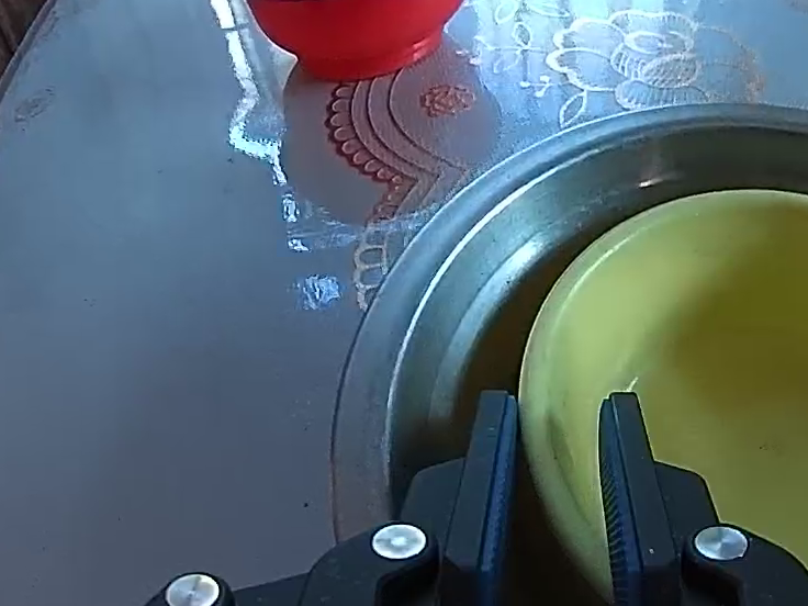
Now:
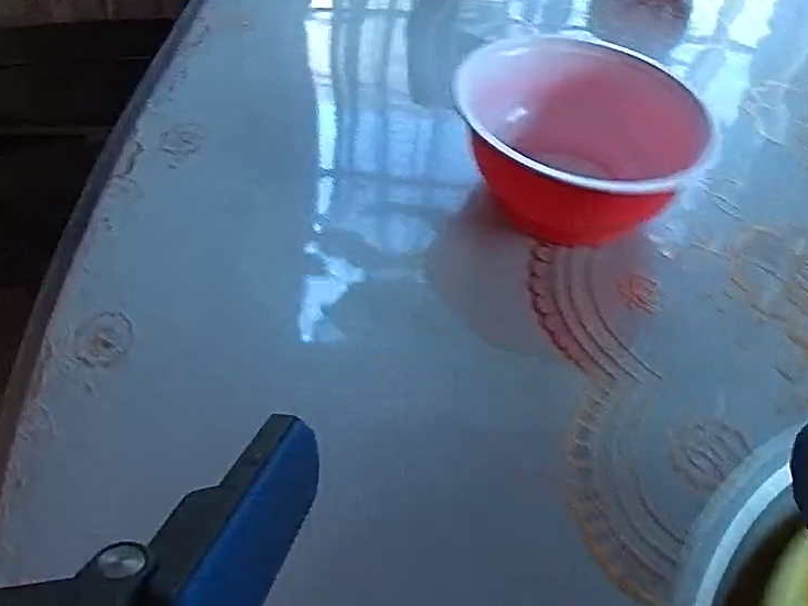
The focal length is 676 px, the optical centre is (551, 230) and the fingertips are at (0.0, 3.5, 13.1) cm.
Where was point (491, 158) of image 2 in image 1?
[257, 8]
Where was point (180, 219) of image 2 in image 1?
[30, 169]
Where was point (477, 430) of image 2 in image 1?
[275, 262]
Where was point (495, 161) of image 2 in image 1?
[263, 10]
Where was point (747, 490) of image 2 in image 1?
[470, 195]
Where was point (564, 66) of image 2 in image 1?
out of view
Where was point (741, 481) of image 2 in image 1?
[466, 189]
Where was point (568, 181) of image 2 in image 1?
out of view
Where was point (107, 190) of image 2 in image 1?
out of view
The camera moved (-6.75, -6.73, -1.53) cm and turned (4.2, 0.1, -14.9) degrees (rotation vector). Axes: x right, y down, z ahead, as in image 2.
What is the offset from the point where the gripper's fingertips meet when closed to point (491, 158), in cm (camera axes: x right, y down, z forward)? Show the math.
Same point in image 1: (257, 8)
Lens distortion: too large to triangulate
Estimated depth: about 25.4 cm
Right of the camera = (x - centre x) * depth / focal length = (491 - 551) * 25.4 / 676 = -2.3 cm
Down from the camera = (y - centre y) * depth / focal length = (158 - 230) * 25.4 / 676 = -2.7 cm
Offset = (right, down, depth) - fingertips = (-2.3, -2.7, 25.4) - (0.0, 3.5, 13.1) = (-2.3, -6.2, 12.3) cm
Between the fingers? no
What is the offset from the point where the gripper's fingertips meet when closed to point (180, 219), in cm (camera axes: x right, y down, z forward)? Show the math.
Same point in image 1: (30, 169)
Lens distortion: too large to triangulate
Estimated depth: about 25.9 cm
Right of the camera: about -15.9 cm
Down from the camera: about -0.5 cm
Offset = (right, down, depth) - fingertips = (-15.9, -0.5, 25.9) - (0.0, 3.5, 13.1) = (-15.9, -4.0, 12.8) cm
Between the fingers? no
